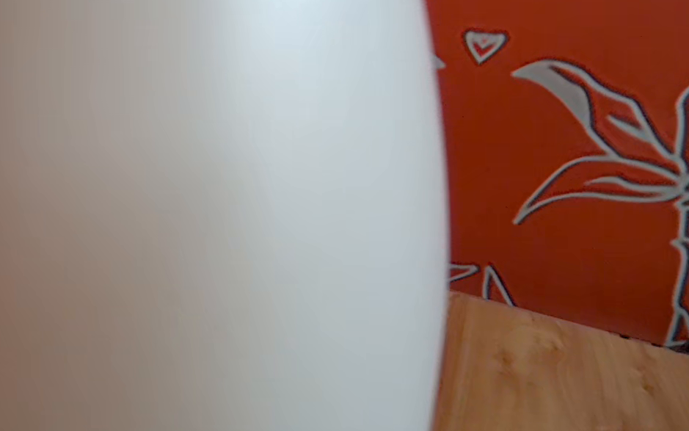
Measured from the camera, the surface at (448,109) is 0.633 metres away.
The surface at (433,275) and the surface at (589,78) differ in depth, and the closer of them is the surface at (433,275).
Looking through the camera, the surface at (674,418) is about 0.473 metres away.
